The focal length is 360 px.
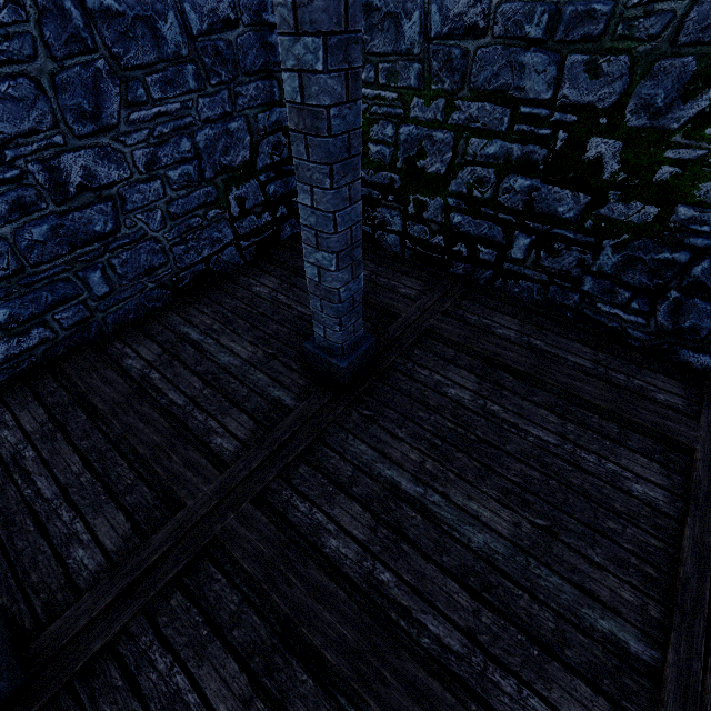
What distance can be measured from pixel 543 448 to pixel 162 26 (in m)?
5.37

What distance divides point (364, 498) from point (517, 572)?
3.78 ft

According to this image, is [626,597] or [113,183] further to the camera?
[113,183]

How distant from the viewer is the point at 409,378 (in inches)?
146

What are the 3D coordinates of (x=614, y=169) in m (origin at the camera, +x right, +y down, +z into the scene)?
(2.45, -1.76, 3.36)

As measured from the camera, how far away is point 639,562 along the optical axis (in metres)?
2.45

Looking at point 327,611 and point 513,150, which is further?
point 513,150

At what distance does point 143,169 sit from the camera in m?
3.87

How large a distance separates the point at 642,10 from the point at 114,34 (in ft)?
14.6

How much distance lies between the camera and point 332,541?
8.48 ft

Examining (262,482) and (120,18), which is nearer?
(262,482)

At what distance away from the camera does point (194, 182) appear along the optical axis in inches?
171

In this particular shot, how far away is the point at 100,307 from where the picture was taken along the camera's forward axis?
13.5 feet

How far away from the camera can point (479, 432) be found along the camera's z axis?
323 cm

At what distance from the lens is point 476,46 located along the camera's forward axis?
3508 mm

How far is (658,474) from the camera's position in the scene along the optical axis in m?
2.91

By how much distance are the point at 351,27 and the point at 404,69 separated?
2645 millimetres

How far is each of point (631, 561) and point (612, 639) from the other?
21.5 inches

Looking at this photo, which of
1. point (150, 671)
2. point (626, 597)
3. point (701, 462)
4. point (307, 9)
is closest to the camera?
point (307, 9)

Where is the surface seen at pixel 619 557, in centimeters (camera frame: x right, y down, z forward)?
(184, 141, 248)

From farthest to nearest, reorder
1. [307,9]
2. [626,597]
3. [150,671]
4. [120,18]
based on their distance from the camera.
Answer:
[120,18] → [626,597] → [150,671] → [307,9]

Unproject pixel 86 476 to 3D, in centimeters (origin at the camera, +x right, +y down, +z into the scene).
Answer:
(-225, 101, 297)

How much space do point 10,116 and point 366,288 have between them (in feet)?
12.2
